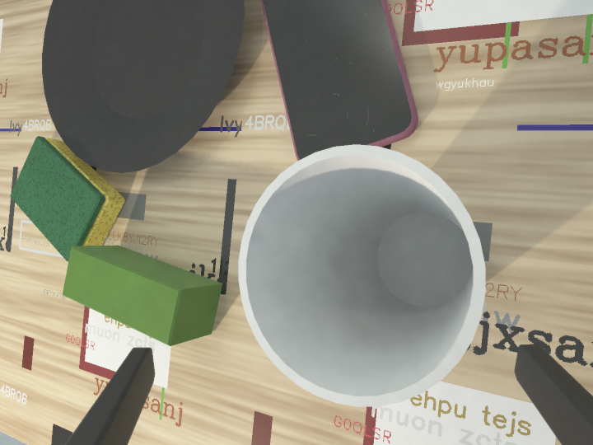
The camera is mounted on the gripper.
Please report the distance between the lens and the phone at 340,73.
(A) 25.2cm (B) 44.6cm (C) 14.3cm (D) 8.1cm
A
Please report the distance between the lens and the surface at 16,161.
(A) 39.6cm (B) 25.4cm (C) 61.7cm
A
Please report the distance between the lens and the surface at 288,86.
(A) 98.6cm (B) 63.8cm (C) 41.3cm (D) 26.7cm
D
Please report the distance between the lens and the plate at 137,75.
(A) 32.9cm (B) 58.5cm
A
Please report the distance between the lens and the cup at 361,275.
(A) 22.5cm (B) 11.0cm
A
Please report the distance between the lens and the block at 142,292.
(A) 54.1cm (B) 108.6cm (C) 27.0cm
C
